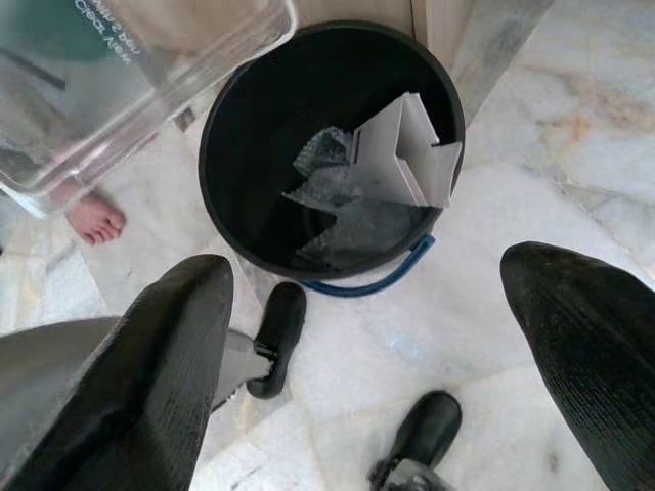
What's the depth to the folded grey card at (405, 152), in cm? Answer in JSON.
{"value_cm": 41.8}

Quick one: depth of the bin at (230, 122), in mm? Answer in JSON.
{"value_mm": 507}

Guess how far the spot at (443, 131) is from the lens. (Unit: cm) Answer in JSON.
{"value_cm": 43.9}

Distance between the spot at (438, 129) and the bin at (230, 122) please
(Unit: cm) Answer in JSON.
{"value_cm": 24.8}

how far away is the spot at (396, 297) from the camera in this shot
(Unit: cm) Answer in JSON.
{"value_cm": 64.9}

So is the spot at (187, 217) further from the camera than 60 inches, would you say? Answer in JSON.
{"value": false}

